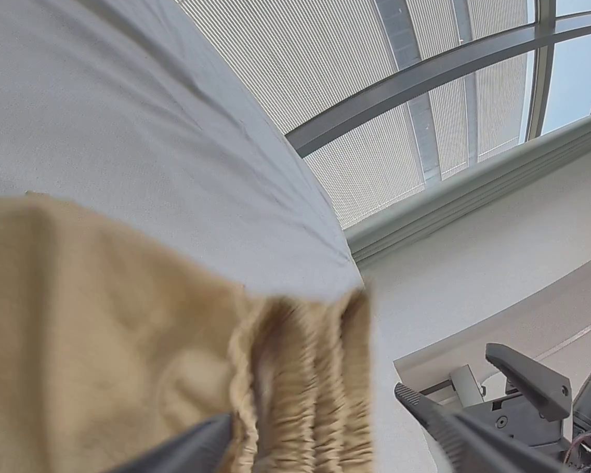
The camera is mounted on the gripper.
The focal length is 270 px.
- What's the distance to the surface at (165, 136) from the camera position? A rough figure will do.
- Approximately 31 cm.
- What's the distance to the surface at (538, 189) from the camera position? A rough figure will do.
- Approximately 162 cm.
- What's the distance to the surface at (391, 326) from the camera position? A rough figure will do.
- Approximately 175 cm.
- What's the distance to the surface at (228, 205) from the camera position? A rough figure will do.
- Approximately 38 cm.
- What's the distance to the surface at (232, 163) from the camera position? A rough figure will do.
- Approximately 46 cm.
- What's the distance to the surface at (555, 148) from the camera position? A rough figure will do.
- Approximately 143 cm.
